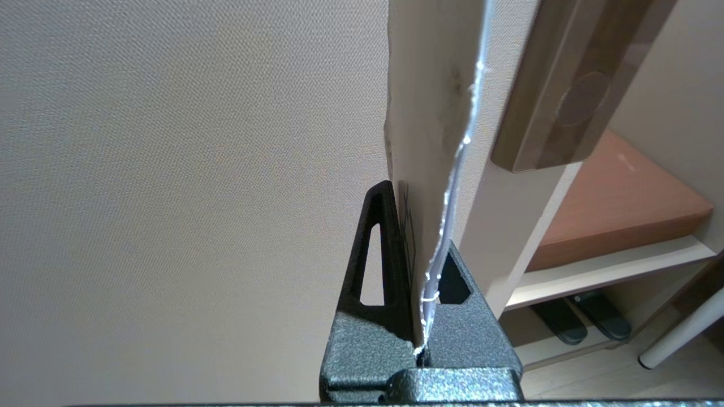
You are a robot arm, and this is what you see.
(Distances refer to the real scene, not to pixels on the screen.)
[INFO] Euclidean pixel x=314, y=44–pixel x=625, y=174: 0.884 meters
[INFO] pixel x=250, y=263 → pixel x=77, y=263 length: 0.102 meters
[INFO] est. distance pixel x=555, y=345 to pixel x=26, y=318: 1.099 meters
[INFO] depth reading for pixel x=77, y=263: 0.222 meters
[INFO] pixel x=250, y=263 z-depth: 0.266 meters
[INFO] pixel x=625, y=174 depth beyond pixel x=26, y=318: 0.584 meters
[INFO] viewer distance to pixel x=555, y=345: 0.992 meters
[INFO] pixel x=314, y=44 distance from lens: 0.182 meters
